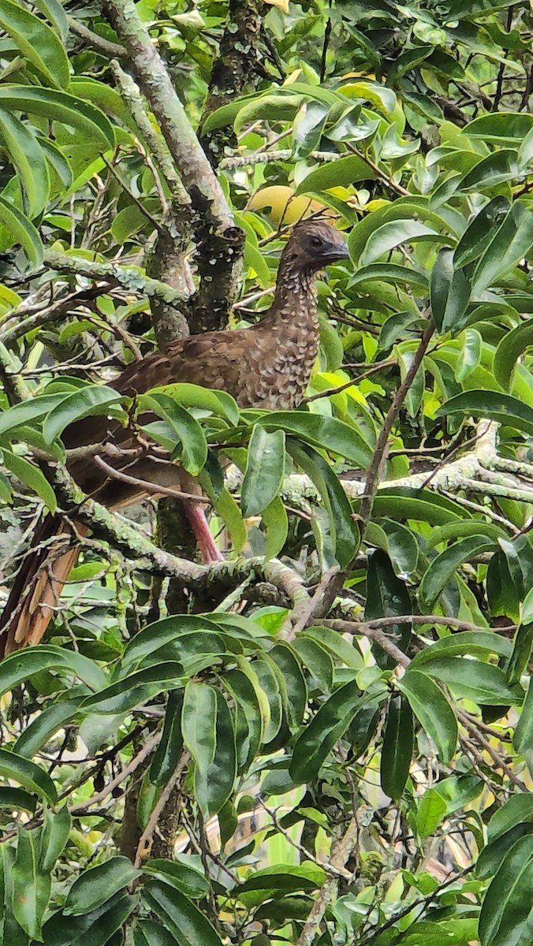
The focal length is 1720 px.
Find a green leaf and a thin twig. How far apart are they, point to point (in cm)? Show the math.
Green leaf: pixel (209, 746), depth ~ 146.5 cm
Thin twig: pixel (388, 427), depth ~ 152.7 cm
Offset in the image plane ~ 31.4 cm
Depth offset = 152.7 - 146.5 = 6.2 cm
Distance = sqrt(offset in the image plane**2 + depth offset**2) = sqrt(31.4**2 + 6.2**2) = 32.0 cm
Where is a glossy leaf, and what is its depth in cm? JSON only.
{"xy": [321, 433], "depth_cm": 160.9}
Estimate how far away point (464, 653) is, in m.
1.55
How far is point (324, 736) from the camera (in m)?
1.55
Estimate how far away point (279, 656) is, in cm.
155.9
